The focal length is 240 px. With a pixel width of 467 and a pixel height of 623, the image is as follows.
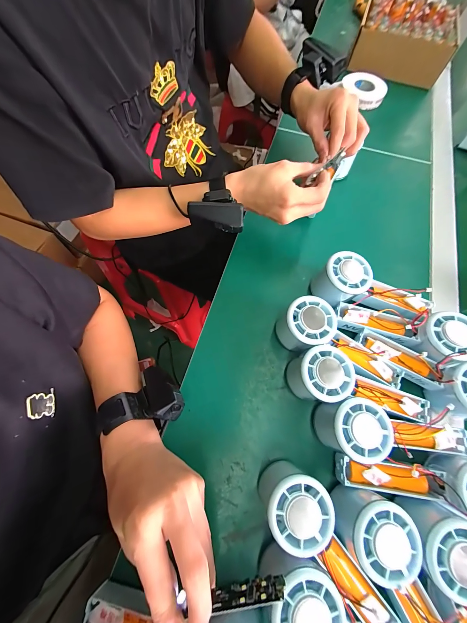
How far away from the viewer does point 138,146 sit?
1.090 feet

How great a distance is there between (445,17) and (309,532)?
36.56 inches

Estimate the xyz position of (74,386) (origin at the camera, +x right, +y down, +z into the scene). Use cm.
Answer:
(-17.8, 8.4, 27.3)

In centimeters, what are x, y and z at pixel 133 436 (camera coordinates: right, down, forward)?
(-10.3, 12.9, 25.1)

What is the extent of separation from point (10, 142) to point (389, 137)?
0.622 meters

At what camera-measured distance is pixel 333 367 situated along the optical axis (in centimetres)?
24.9

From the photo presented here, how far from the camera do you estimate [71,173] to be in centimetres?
28.0

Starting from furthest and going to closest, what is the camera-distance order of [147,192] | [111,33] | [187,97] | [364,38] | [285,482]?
1. [364,38]
2. [187,97]
3. [147,192]
4. [111,33]
5. [285,482]

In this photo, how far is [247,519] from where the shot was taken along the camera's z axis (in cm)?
25.3

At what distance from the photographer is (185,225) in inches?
14.37

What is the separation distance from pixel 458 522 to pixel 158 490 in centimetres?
25.0

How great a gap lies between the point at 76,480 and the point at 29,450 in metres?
0.110

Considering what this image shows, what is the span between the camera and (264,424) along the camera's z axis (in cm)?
28.8

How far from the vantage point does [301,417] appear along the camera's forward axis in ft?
0.953

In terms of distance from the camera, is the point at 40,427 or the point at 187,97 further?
the point at 187,97

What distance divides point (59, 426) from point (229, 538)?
21.0cm

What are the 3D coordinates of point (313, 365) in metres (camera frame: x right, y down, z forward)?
(0.083, 0.056, 0.253)

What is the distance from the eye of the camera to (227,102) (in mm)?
1058

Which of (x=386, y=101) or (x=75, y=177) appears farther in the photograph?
(x=386, y=101)

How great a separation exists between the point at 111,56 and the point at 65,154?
0.113 m

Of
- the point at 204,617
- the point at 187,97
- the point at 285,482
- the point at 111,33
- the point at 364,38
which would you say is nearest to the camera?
the point at 204,617

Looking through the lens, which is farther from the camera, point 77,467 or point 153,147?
point 153,147

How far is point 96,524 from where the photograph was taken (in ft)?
1.075
